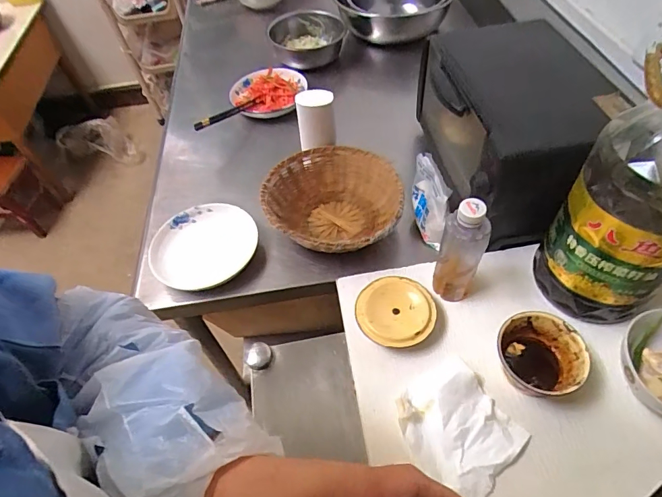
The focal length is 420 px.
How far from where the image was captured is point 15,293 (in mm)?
301

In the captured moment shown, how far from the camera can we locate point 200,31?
4.025ft

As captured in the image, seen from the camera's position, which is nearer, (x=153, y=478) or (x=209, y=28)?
(x=153, y=478)

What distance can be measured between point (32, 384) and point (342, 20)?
1.167m

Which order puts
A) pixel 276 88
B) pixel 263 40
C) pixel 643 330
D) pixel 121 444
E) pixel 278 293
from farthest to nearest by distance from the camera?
pixel 263 40 > pixel 276 88 > pixel 278 293 > pixel 643 330 > pixel 121 444

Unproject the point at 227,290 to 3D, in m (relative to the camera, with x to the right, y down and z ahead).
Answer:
(-0.169, 0.069, 0.686)

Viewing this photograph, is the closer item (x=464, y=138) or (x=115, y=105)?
(x=464, y=138)

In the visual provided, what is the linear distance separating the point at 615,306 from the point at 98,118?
2.113 metres

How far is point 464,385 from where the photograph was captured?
537 millimetres

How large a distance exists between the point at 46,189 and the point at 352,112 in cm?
152.0

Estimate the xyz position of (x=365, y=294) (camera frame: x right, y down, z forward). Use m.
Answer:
(0.052, 0.068, 0.620)

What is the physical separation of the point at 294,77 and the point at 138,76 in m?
1.363

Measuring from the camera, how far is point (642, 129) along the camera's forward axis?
1.342ft

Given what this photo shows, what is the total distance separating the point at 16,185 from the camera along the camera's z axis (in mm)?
1799

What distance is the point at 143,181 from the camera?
199.4cm

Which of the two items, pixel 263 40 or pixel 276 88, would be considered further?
pixel 263 40

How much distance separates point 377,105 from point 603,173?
676 millimetres

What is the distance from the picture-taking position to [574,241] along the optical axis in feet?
1.708

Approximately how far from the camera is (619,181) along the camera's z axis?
0.427 meters

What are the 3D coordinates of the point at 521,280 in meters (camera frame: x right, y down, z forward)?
(0.295, 0.050, 0.641)

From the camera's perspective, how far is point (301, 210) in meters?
0.777

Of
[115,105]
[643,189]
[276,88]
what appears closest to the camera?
[643,189]

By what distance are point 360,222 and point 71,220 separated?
5.373ft
